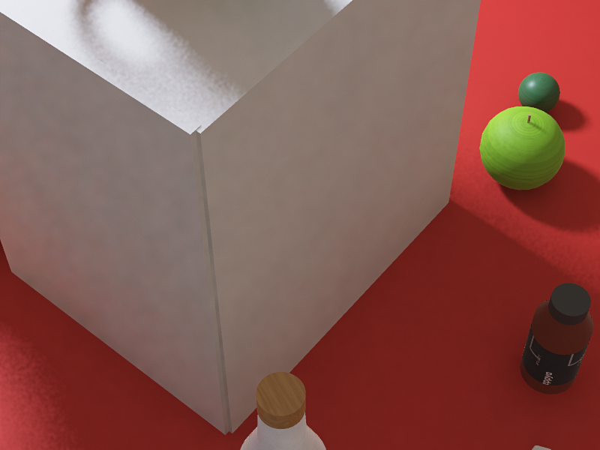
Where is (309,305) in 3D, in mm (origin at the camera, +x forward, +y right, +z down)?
(945, 7, 64)

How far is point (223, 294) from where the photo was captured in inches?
31.56

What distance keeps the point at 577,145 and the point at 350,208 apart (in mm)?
329

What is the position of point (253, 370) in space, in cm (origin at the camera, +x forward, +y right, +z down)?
(92.3, -3.6, 11.3)

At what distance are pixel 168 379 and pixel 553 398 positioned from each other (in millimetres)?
314

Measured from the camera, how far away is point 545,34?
1227 millimetres

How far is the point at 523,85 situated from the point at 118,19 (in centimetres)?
53.3

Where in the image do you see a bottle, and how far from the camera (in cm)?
[557,340], 91.7 cm

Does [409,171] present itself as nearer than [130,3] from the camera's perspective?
No

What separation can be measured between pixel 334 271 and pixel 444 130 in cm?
15.1

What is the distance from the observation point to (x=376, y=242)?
996 millimetres

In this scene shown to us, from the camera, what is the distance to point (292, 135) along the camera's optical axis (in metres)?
0.76

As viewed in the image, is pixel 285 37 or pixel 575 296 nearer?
pixel 285 37

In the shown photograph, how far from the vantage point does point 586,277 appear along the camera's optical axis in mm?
1047

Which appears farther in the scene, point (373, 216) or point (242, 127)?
point (373, 216)

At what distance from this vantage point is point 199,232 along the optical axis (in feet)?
2.43

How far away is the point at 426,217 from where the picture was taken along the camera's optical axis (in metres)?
1.07

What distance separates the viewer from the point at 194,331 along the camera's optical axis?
2.801 ft
